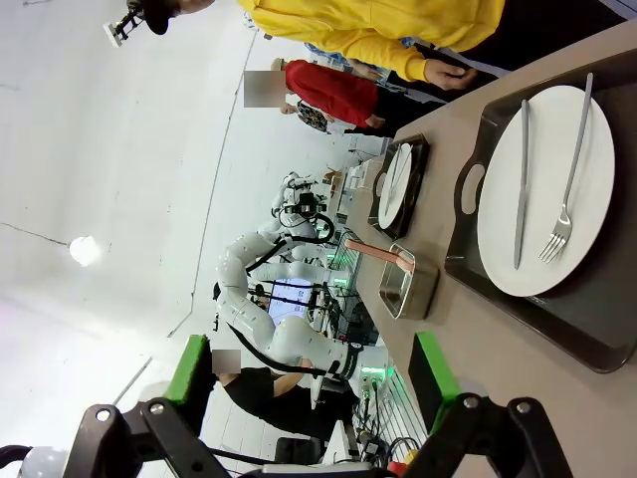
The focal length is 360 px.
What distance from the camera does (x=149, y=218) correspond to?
447.3 centimetres

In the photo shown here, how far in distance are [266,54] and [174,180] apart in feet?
6.772

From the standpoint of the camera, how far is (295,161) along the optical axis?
4.878 meters

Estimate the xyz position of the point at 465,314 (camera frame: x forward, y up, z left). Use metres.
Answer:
(0.519, -0.104, -0.224)

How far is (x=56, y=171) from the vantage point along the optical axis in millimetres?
3743

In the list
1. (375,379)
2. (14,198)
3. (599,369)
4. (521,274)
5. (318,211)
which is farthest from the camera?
(14,198)

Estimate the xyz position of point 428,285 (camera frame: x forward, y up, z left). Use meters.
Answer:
(0.637, -0.071, -0.199)

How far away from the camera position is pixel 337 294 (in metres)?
2.306

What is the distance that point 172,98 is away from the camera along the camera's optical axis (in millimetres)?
4115

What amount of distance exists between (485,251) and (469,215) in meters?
0.107

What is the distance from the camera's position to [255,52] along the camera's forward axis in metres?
4.220

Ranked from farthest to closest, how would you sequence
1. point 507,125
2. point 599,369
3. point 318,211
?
point 318,211
point 507,125
point 599,369

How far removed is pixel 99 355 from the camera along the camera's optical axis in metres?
3.236

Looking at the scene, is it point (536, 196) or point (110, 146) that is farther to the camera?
point (110, 146)

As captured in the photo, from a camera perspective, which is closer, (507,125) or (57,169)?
(507,125)

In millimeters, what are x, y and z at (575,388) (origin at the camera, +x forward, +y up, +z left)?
(263, -135, -243)

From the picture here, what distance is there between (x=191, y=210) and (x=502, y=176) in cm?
462.3

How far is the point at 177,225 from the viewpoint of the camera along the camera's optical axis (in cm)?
462.3

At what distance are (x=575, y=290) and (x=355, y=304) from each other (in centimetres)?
197.4

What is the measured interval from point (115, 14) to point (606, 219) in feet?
17.127

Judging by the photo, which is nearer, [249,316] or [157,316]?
[249,316]

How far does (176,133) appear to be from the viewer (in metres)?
4.272

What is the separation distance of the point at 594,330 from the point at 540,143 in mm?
240
